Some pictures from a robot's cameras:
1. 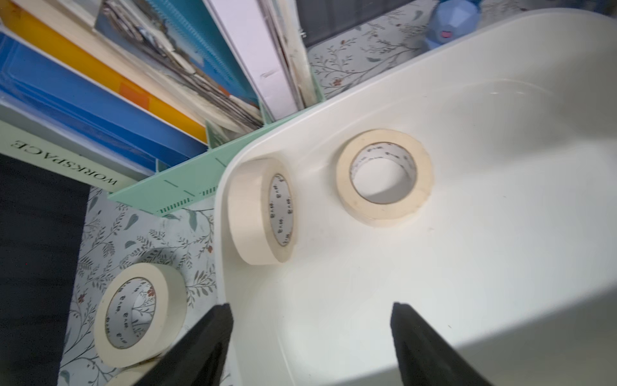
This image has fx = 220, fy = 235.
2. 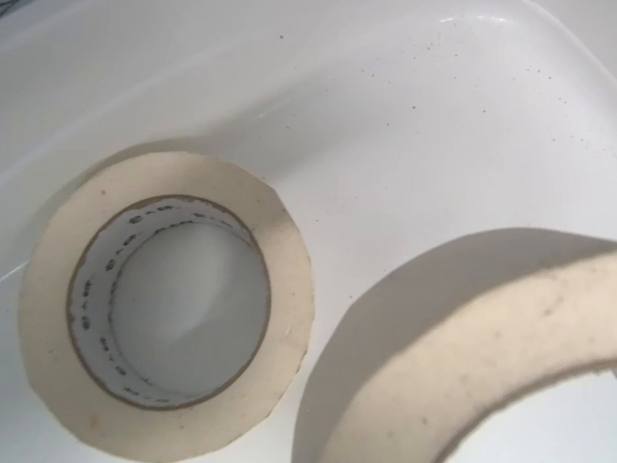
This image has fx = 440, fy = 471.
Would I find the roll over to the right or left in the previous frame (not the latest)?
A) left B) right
A

